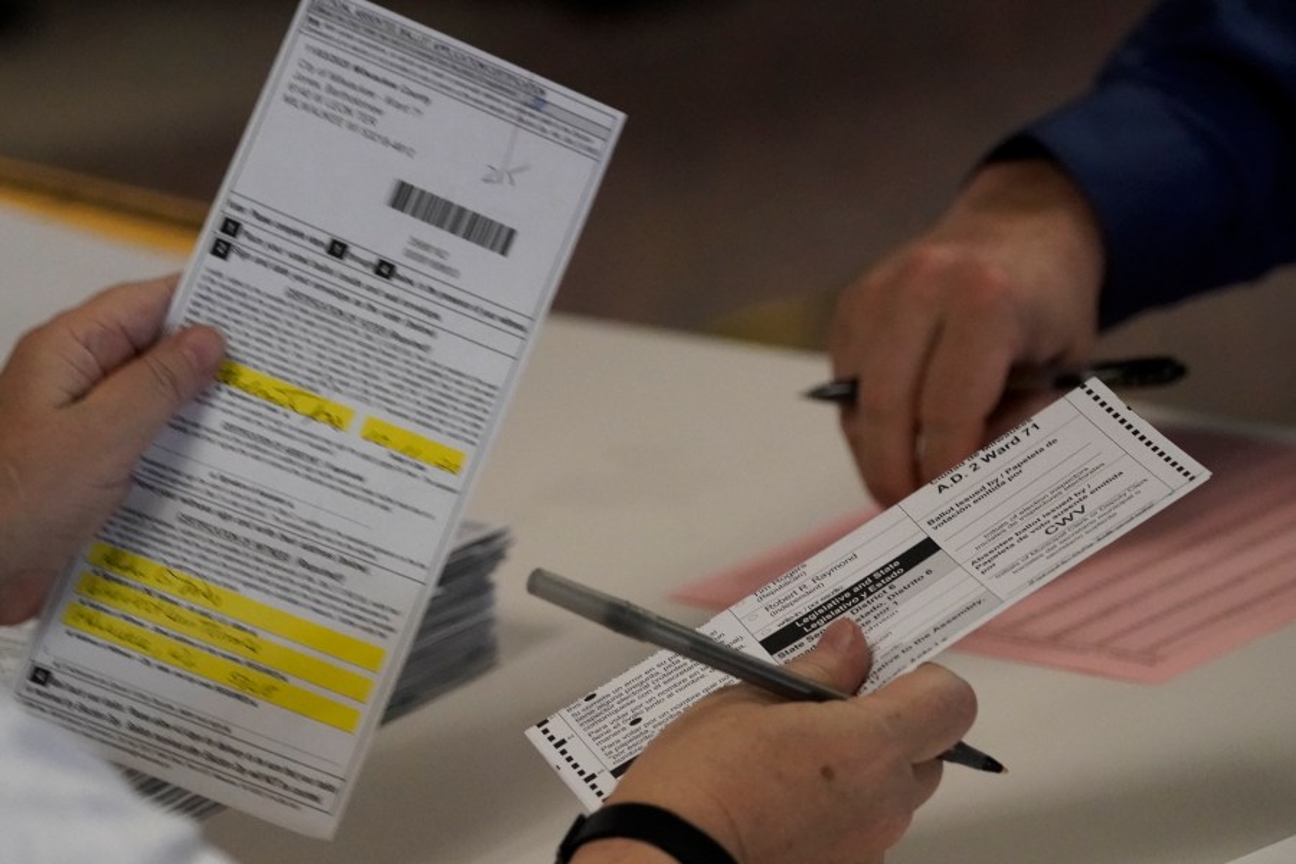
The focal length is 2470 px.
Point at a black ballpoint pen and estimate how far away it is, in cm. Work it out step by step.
Position in the image: (704, 650)
Opposite edges: (527, 581), (1002, 771)
Size in the image = √((1002 − 527)² + (771 − 581)²) = 512 px
Physical size ≈ 14.2 cm
Depth = focal length × physical size ÷ size in the image = 2470 × 14.2 ÷ 512 = 68.5 cm
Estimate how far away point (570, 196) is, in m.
0.74
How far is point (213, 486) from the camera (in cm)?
74.6
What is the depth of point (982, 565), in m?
0.71
